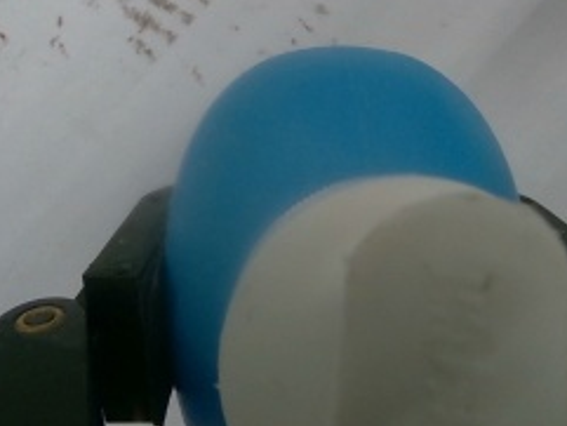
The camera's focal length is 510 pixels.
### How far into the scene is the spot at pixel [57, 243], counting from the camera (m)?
0.227 m

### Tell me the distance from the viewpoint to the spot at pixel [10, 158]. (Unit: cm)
22.3 cm

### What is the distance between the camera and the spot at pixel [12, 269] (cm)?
22.7 cm

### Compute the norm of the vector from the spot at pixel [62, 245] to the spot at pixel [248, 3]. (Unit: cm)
13.6 cm

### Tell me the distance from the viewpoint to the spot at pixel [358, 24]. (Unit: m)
0.226 m

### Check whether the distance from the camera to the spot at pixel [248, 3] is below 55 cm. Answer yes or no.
Yes

